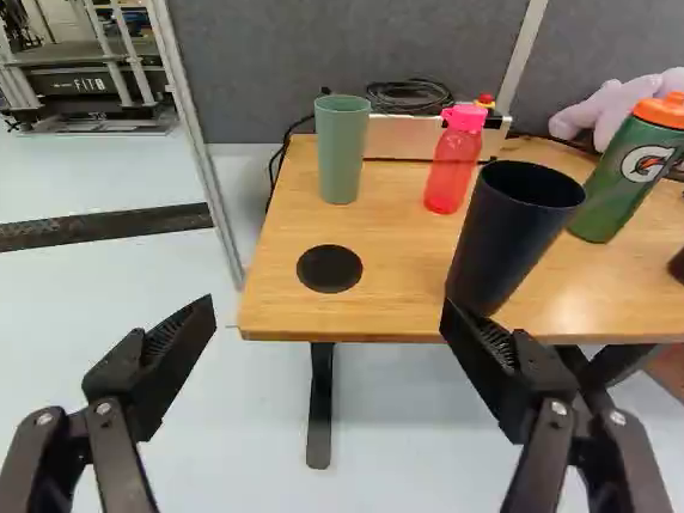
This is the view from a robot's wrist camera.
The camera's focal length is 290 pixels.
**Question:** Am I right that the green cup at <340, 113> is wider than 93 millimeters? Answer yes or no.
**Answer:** no

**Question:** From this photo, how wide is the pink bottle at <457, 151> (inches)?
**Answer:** approximately 2.4 inches

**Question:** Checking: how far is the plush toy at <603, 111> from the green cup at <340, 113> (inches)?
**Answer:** approximately 26.0 inches

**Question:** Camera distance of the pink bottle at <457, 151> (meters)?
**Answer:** approximately 0.429 meters

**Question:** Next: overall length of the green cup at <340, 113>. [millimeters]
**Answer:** approximately 180 millimeters

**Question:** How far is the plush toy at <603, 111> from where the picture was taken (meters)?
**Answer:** approximately 0.634 meters

